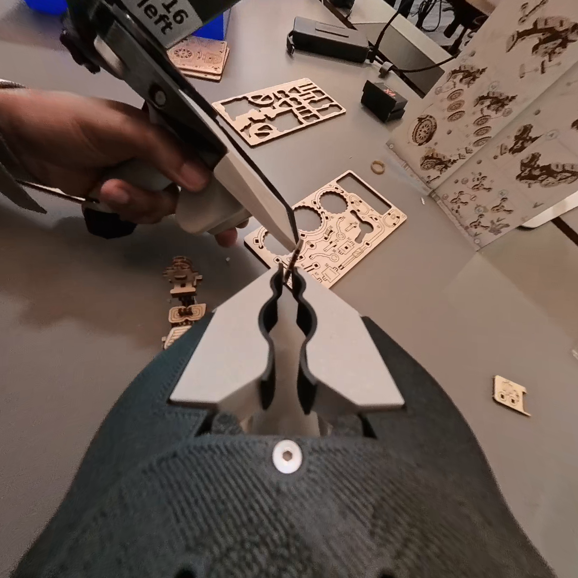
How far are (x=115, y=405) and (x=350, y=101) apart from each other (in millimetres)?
454

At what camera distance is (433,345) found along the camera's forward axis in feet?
0.706

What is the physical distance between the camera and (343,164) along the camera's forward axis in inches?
11.86

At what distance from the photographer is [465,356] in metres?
0.215

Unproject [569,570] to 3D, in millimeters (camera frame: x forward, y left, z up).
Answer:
(160, -185, -185)

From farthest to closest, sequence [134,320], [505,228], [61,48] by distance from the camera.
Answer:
1. [61,48]
2. [505,228]
3. [134,320]

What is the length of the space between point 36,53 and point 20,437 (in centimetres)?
44.3

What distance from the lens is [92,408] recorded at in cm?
16.0

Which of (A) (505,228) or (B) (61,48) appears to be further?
(B) (61,48)

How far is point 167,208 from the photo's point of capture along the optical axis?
0.549ft

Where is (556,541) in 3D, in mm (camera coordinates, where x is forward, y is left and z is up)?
(165, -183, -172)

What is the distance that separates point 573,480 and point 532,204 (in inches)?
9.10

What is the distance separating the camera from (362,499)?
4.4cm

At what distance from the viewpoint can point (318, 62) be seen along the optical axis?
1.310 ft

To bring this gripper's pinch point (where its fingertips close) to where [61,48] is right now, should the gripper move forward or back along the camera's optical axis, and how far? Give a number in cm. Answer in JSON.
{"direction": "forward", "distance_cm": 16.3}

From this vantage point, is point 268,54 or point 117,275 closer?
point 117,275

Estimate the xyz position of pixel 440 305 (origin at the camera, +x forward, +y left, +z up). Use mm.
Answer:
(234, -146, -16)

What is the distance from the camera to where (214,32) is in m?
0.361

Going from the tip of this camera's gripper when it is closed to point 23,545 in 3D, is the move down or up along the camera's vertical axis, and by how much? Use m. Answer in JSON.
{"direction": "down", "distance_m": 0.152}

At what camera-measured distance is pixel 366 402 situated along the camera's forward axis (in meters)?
0.064

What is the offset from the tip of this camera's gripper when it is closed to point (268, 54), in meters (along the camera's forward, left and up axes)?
(0.235, 0.033, 0.360)

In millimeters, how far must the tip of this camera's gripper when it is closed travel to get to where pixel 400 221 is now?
182

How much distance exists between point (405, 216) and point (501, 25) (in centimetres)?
17.0

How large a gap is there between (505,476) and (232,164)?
0.927ft

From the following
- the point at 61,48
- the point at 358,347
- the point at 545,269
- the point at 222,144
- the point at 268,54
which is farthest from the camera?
the point at 268,54

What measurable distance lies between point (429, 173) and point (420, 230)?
3.01 inches
